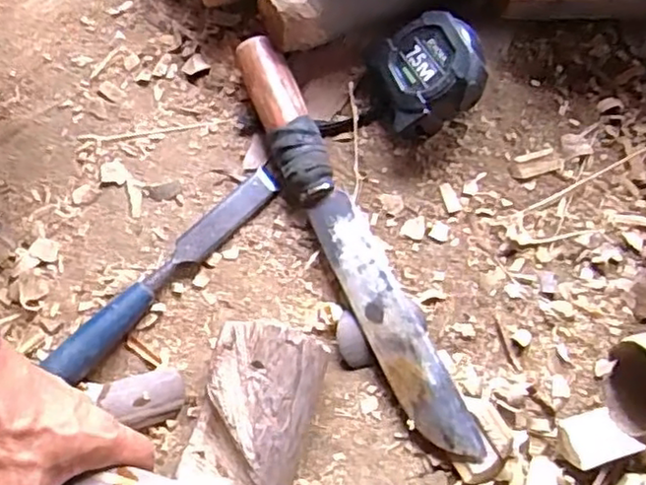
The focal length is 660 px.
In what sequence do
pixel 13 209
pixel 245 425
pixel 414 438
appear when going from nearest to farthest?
pixel 245 425, pixel 414 438, pixel 13 209

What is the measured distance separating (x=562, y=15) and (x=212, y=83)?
288 mm

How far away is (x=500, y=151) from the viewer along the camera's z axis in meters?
0.527

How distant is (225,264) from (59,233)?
0.126m

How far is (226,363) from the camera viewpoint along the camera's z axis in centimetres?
42.7

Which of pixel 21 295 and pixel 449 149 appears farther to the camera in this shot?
pixel 449 149

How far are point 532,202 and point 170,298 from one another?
284 millimetres

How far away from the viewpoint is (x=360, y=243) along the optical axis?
0.485 m

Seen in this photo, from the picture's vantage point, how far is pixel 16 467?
305mm

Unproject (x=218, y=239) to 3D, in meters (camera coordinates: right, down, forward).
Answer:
(-0.078, -0.003, 0.490)

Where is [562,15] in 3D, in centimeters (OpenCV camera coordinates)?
(19.1, -18.1, 52.8)

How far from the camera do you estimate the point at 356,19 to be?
20.37 inches

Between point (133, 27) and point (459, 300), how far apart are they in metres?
0.356

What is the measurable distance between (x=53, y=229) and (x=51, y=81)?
0.136 m

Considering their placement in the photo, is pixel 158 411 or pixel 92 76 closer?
pixel 158 411

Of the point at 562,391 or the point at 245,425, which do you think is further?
the point at 562,391

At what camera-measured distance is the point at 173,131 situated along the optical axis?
52.9cm

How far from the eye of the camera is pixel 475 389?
1.512 feet

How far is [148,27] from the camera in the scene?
1.858 feet

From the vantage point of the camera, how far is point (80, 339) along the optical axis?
1.457ft

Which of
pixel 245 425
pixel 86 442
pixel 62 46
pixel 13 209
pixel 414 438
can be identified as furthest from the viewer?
pixel 62 46

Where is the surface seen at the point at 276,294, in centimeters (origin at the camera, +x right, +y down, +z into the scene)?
(-3.4, 3.8, 48.4)

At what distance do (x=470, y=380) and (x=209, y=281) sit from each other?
200 mm
